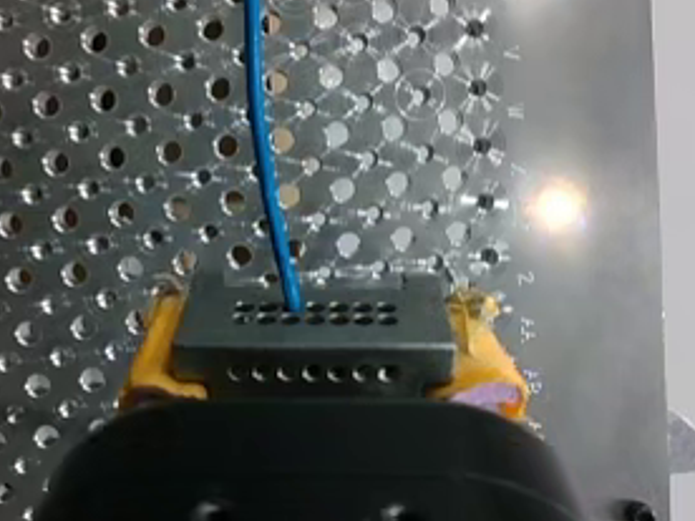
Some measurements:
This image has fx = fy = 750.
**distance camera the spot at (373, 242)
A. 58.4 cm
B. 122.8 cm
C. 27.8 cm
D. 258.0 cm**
C

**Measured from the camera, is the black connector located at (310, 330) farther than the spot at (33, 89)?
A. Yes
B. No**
B

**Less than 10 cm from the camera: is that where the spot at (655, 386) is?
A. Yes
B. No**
B

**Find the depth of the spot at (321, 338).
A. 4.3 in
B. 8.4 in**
A

